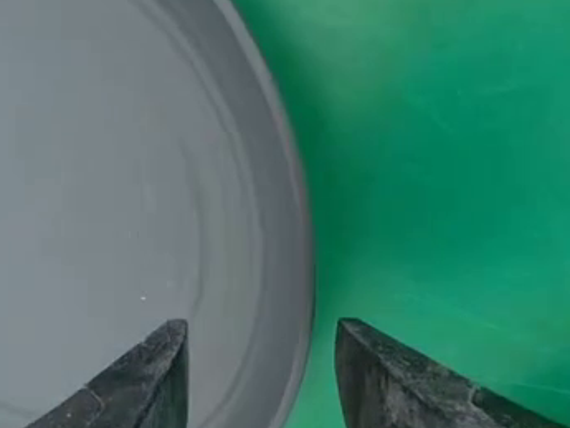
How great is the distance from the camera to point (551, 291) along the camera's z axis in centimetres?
12.1

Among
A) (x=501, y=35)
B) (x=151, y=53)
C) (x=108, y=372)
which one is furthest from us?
(x=151, y=53)

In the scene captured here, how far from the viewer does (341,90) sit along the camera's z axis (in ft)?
0.399

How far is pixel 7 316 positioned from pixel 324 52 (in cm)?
13.3

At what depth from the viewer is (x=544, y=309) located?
0.401 feet

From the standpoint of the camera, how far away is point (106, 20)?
0.135 metres

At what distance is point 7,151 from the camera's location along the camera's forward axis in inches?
6.04

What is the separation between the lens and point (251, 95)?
0.130m

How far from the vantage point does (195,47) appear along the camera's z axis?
0.131 m

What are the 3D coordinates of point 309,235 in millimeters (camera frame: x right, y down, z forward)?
(6, 5, 134)

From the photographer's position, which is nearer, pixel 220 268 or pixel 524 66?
pixel 524 66

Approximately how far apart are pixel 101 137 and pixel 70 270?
44mm

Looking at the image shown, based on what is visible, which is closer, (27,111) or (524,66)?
(524,66)

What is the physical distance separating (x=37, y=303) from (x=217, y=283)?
6.5cm

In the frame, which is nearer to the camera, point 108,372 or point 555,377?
point 108,372

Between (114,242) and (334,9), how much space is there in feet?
0.284

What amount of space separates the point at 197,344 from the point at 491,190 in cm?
8.8

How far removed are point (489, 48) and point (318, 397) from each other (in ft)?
0.306

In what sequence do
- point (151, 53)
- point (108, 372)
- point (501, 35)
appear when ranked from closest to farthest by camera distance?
point (108, 372), point (501, 35), point (151, 53)

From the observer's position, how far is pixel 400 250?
0.418 feet

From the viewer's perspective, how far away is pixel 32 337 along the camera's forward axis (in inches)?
6.66

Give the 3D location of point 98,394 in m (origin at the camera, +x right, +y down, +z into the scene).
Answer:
(-0.025, 0.024, 0.067)

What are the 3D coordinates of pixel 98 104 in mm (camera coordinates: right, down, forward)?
(-51, -30, 143)
